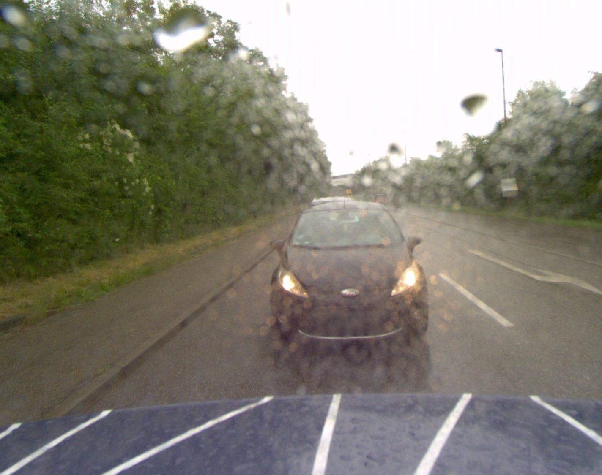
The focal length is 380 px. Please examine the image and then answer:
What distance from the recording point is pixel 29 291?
281 inches

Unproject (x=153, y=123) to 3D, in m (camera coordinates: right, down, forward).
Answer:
(-4.69, -3.73, 12.66)

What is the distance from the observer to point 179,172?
1330 centimetres

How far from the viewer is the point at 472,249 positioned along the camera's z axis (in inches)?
415

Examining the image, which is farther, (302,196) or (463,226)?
(302,196)

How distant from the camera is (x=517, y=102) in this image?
25206 mm

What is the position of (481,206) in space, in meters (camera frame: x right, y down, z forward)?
(14.77, -2.53, 29.91)

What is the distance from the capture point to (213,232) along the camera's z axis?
54.9 feet

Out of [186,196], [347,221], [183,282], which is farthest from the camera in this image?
[186,196]

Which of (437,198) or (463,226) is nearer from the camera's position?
(463,226)

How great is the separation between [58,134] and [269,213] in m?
20.7

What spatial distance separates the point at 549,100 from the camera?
1732 cm

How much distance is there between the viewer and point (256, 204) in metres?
24.4

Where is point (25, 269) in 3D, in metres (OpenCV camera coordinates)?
(-4.64, 0.50, 7.16)

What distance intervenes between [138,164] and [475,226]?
13758 millimetres

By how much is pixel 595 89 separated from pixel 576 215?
703 centimetres

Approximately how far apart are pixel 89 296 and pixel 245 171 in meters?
17.1

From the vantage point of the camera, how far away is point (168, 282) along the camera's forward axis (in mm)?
8586

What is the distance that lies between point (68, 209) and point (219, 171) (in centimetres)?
1203

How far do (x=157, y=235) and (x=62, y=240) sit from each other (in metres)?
4.01

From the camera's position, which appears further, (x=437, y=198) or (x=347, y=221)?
(x=437, y=198)

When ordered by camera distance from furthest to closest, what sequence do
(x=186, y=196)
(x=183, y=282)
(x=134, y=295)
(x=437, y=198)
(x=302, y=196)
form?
(x=302, y=196) > (x=437, y=198) > (x=186, y=196) > (x=183, y=282) > (x=134, y=295)

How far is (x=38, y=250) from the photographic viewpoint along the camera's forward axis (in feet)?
24.1
